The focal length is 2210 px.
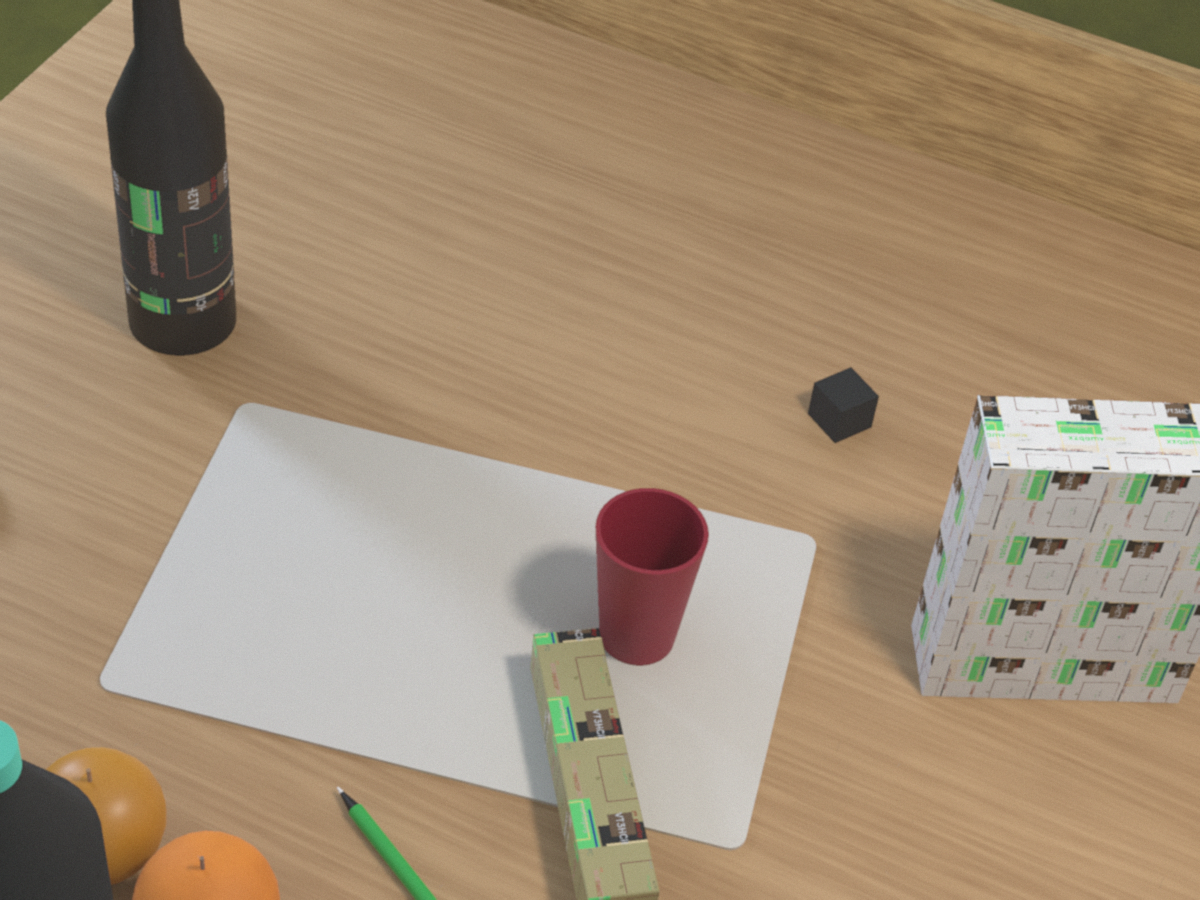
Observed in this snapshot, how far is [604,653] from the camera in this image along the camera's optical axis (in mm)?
1346

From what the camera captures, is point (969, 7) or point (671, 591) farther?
point (969, 7)

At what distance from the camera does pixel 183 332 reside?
1528mm

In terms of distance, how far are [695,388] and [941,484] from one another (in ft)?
0.608

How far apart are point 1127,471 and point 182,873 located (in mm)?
565

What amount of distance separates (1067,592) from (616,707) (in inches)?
10.93

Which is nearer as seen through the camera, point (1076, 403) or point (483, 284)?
point (1076, 403)

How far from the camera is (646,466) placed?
4.943 feet

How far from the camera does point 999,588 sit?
4.308 feet

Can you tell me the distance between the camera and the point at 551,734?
1.311 m

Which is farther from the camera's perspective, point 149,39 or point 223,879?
point 149,39

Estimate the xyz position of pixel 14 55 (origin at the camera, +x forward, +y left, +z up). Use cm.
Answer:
(291.4, 77.2, 52.0)

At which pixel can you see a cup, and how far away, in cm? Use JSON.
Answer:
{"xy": [642, 595], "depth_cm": 132.4}

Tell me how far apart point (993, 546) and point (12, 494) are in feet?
2.084

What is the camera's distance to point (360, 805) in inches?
50.92

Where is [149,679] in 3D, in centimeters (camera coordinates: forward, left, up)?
(135.1, 27.6, -14.0)

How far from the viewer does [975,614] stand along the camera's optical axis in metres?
1.331

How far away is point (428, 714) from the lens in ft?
4.426
